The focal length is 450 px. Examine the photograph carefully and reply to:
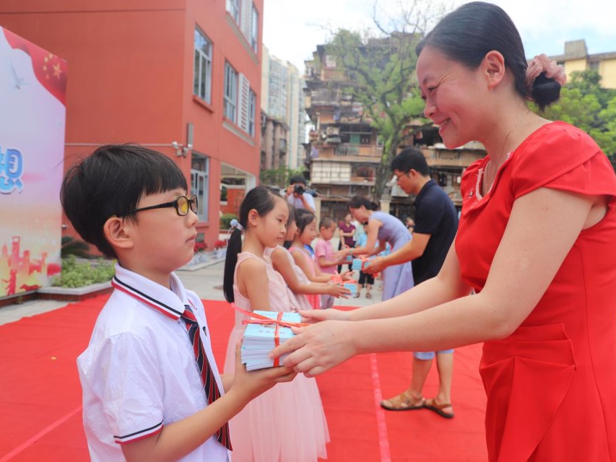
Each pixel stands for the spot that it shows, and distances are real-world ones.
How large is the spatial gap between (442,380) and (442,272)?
80.3 inches

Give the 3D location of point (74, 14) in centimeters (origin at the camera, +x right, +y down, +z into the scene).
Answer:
(-481, -446, 932)

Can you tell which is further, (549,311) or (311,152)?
(311,152)

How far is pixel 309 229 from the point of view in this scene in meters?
4.37

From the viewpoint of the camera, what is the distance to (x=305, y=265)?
394 centimetres

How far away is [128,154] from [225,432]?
0.85 m

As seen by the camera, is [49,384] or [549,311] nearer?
[549,311]

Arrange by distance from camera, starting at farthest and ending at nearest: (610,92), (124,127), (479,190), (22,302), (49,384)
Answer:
(610,92)
(124,127)
(22,302)
(49,384)
(479,190)

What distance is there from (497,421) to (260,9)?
57.0 ft

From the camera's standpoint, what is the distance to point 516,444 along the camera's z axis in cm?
106

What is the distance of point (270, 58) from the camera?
6722cm

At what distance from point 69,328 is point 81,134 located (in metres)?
5.87

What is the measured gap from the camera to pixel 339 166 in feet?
108

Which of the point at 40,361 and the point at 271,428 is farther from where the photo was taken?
the point at 40,361

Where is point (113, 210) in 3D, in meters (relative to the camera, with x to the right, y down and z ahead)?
(-0.52, -0.06, 1.21)

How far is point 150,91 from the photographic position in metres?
9.30

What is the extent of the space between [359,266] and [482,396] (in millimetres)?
1473

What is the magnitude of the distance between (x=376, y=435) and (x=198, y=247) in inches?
365

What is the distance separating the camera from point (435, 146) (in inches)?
1211

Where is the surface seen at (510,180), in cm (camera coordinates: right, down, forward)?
(47, -12, 103)

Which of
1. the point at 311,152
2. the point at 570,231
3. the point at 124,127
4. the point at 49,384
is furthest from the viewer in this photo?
the point at 311,152

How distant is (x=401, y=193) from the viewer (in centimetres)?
3089

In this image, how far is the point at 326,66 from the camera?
36.3m
